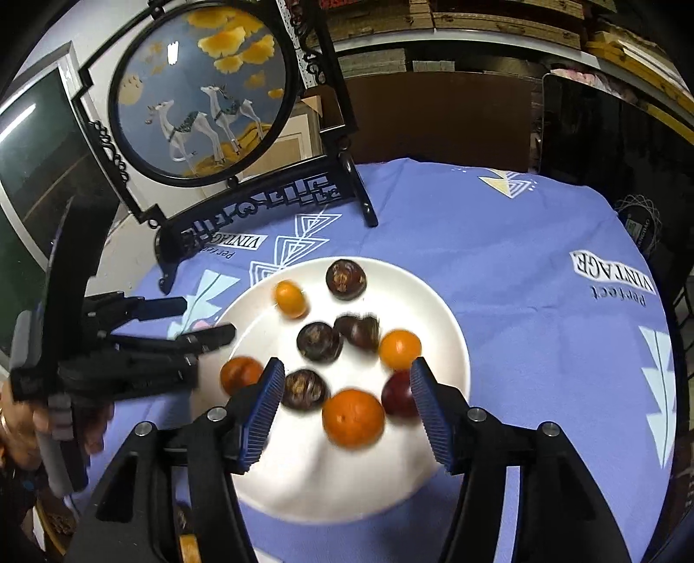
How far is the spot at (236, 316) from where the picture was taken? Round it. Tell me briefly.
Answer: Maybe 28 cm.
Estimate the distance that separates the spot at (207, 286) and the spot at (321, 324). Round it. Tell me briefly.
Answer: Straight line: 23 cm.
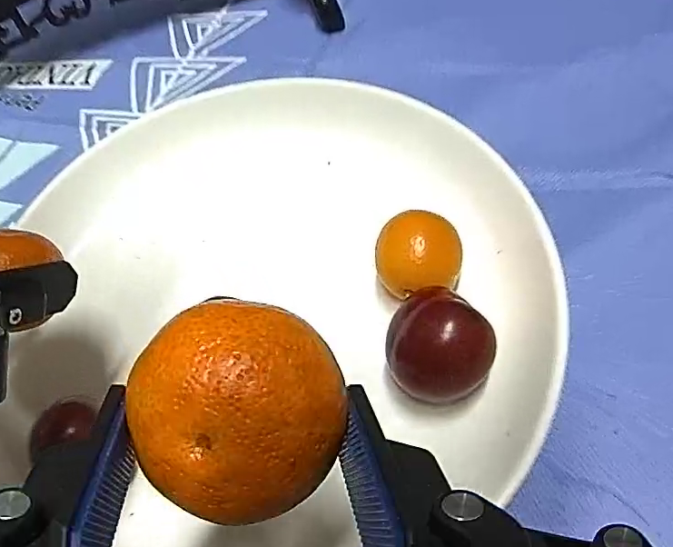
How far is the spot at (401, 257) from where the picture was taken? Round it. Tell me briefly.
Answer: Maybe 21 cm.
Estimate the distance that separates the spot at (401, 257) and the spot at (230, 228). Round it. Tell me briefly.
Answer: Straight line: 9 cm.
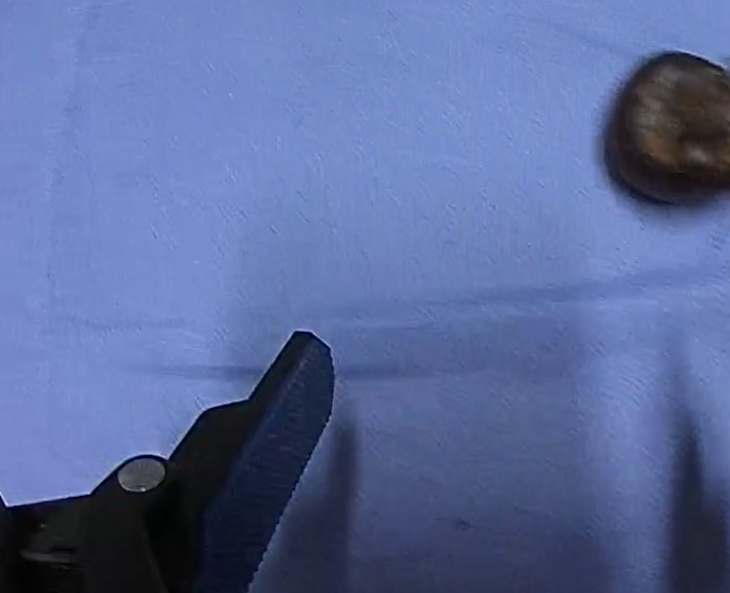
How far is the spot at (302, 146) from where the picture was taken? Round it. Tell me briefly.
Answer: Maybe 19 cm.
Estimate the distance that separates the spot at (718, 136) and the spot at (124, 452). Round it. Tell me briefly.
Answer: Straight line: 19 cm.
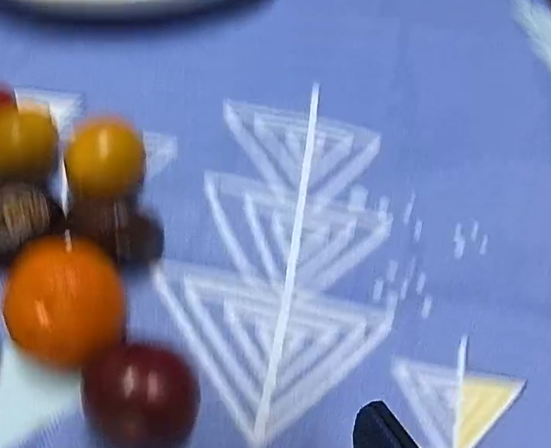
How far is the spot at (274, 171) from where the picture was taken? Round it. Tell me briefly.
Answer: Maybe 23 cm.
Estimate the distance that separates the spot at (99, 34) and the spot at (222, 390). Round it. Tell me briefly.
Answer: Straight line: 23 cm.
